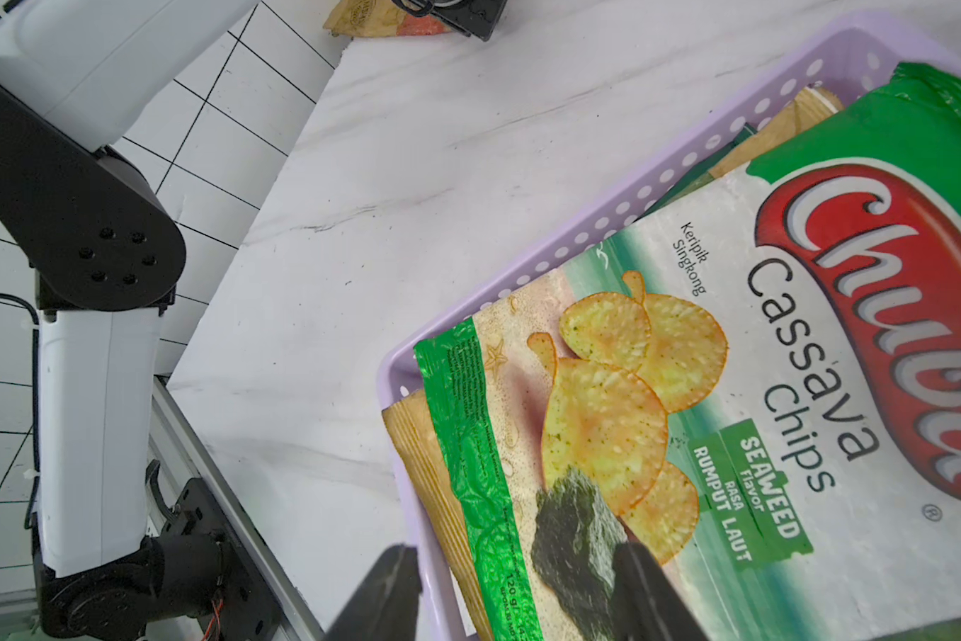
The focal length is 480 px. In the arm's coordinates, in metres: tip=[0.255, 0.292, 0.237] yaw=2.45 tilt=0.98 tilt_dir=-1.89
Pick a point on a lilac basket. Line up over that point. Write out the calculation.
Lilac basket: at (850, 57)
Where the gripper would land: (665, 547)
Error right in the picture: about 0.118 m
Error up in the picture: about 0.213 m
Picture right, in the arm's axes = (cos(yaw), sin(yaw)) = (cos(2.45), sin(2.45)) = (-0.770, 0.638)
Picture up, in the arm's axes = (-sin(yaw), cos(yaw)) = (-0.638, -0.770)
Move = error right * picture right + error up * picture up = 0.118 * (-0.770, 0.638) + 0.213 * (-0.638, -0.770) = (-0.227, -0.089) m
Target = tip + move = (0.255, 0.292) + (-0.227, -0.089) = (0.028, 0.203) m
Length of the move = sqrt((-0.227)^2 + (-0.089)^2) = 0.244 m
Lined up before moving (within 0.02 m)? 0.244 >= 0.02, so no
